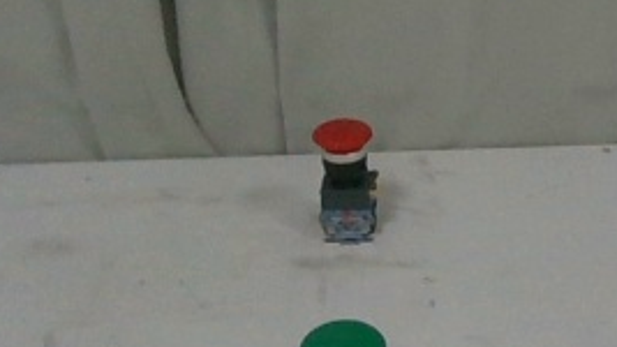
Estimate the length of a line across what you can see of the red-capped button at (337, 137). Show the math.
Real span ~ 3.6 cm
Edges: (313, 137), (370, 137)
Apparent span = 370 - 313 = 57 px
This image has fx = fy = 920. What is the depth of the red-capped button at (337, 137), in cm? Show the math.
Distance = focal length * real span / apparent span = 920 * 3.6 / 57 = 58.1 cm
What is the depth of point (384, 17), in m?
0.644
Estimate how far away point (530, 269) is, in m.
0.580
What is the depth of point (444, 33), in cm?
65.4
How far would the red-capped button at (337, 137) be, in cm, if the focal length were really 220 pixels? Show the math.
Distance = focal length * real span / apparent span = 220 * 3.6 / 57 = 13.9 cm
